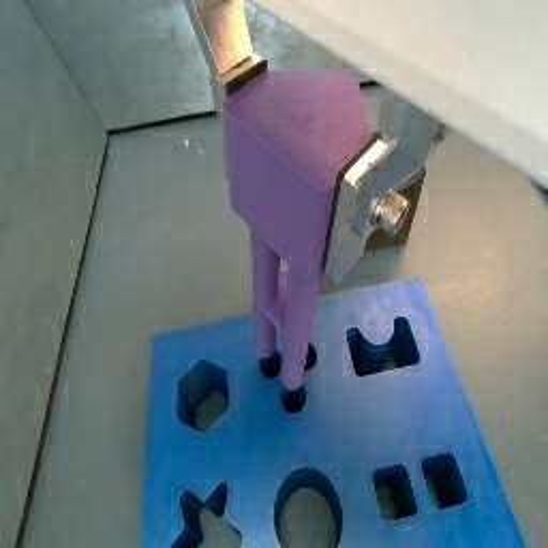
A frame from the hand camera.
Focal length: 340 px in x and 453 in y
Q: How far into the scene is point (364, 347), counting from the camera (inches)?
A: 10.5 in
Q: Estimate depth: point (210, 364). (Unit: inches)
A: 10.5 in
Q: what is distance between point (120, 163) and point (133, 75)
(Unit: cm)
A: 10.7 cm
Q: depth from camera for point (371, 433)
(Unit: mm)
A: 229 mm
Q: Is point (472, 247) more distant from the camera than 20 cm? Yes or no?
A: yes
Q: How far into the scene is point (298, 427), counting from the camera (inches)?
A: 9.2 in
